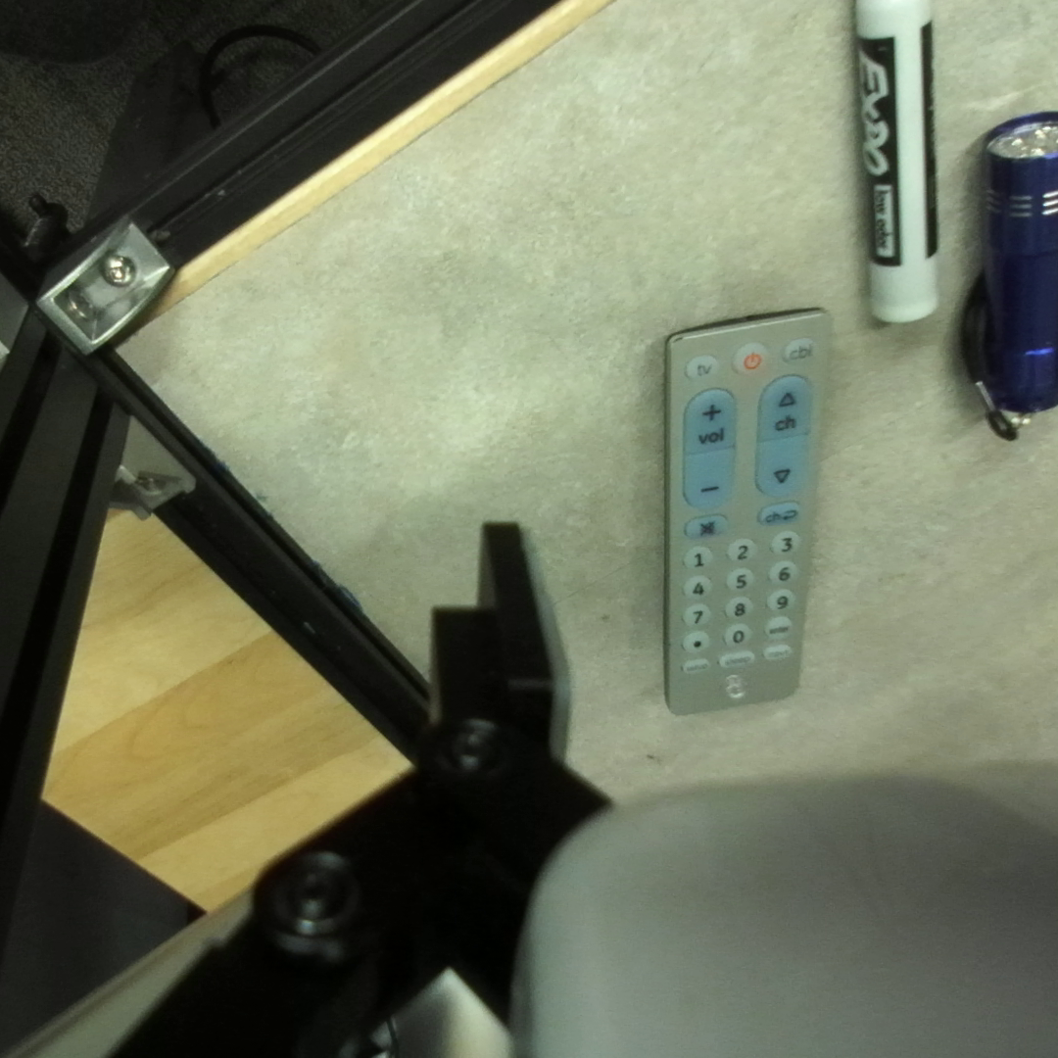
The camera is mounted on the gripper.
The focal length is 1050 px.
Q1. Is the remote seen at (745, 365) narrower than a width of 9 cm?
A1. yes

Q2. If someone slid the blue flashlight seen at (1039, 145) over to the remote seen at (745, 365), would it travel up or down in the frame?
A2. down

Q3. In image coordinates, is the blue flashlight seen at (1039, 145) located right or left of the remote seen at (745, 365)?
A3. right

